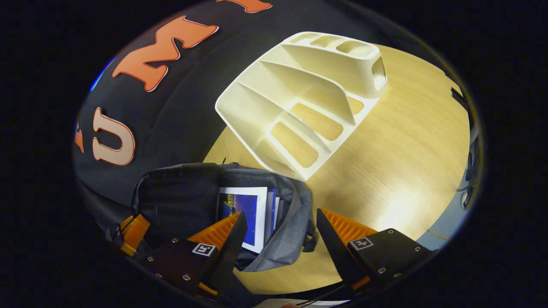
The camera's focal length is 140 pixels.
direct distance the point at <374, 83>–the white bookshelf at pixel <299, 107>: 223 mm
the white bookshelf at pixel <299, 107> depth from viewpoint: 358 mm
depth to the point at <361, 84>: 201 mm
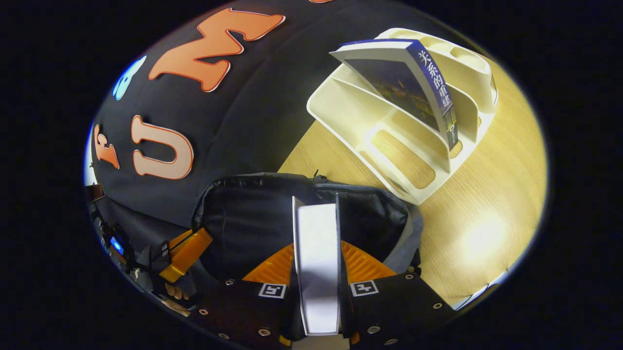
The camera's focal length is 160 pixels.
direct distance the white bookshelf at pixel <350, 112>–the point at <408, 143>: 143 mm
the white bookshelf at pixel <350, 112> depth from viewpoint: 295 mm
depth to the point at <273, 64>: 342 mm
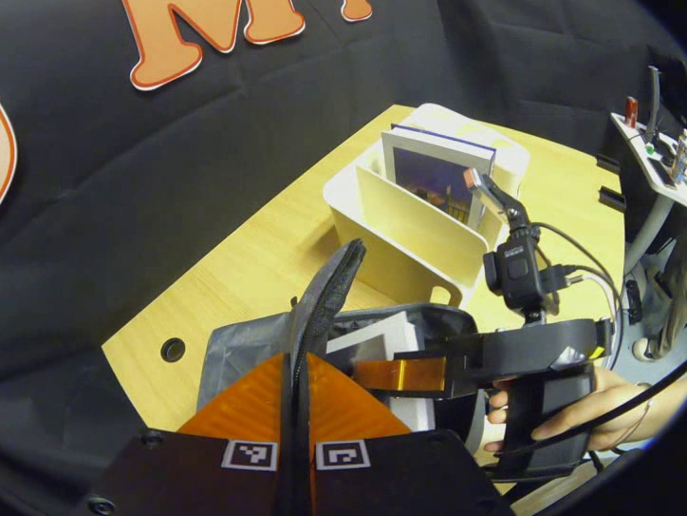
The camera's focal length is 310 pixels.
direct distance the schoolbag at pixel <251, 343>–the wooden table at pixel <239, 258>: 233 mm
the wooden table at pixel <239, 258> depth from viewpoint: 591 mm
depth to the point at <246, 406>: 89 mm
